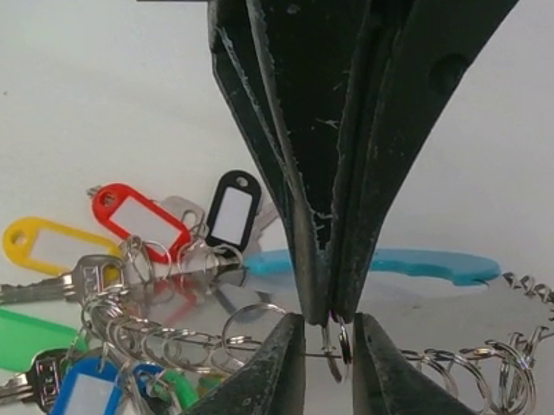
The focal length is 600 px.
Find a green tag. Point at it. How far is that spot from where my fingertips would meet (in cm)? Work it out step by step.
Where the fingertips would meet: at (327, 326), depth ≈ 14.9 cm
Green tag: at (2, 337), depth ≈ 22.8 cm
Ahead = object depth - fingertip depth = 22.8 - 14.9 = 7.9 cm
Right of the fingertips ≈ -12.7 cm
Down from the fingertips ≈ 1.3 cm
Straight-line distance = √(ahead² + right² + down²) = √(7.9² + (-12.7)² + 1.3²) = 15.0 cm
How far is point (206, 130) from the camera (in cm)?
30.9
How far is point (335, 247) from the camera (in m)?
0.14
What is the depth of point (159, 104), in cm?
30.5
